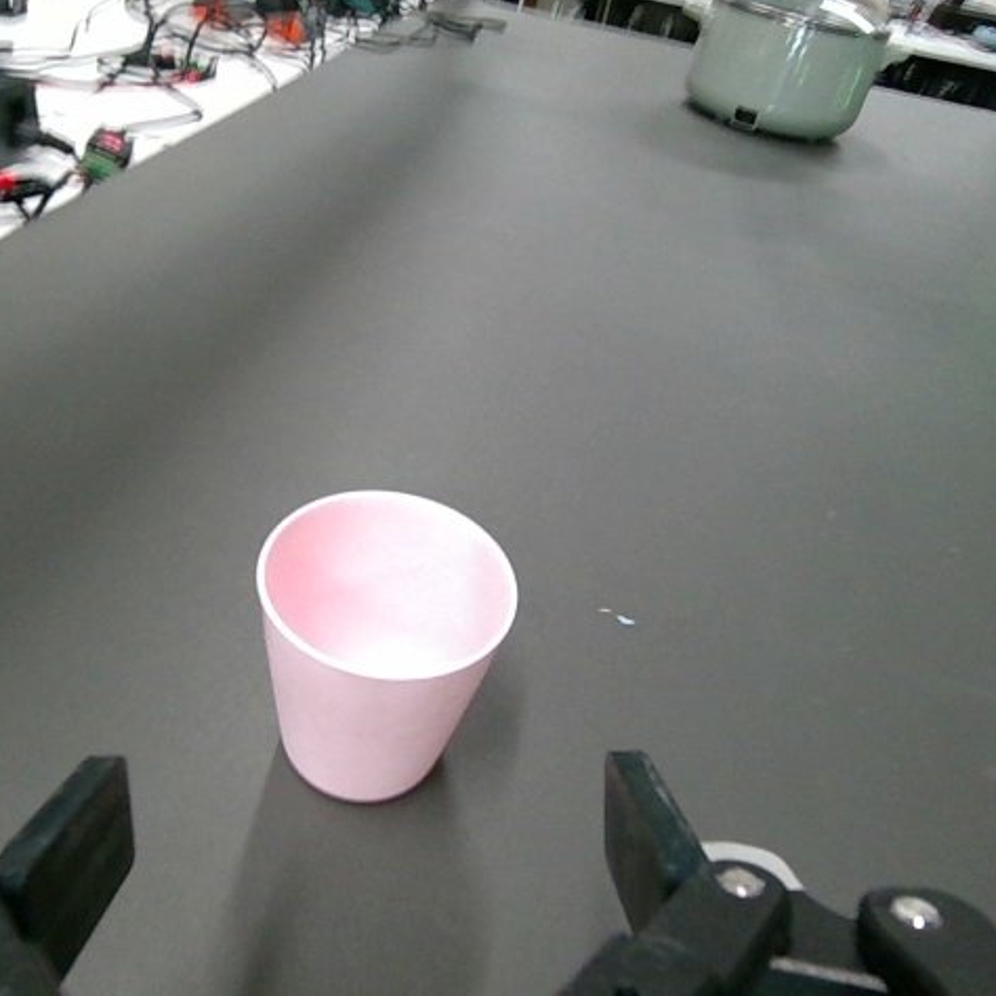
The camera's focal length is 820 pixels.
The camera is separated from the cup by 290 mm.
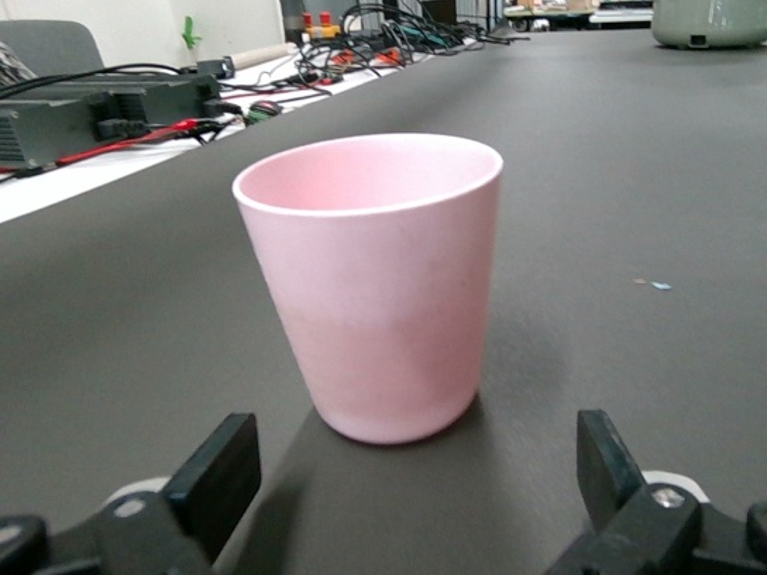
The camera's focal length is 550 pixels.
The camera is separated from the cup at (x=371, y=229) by 128 mm.
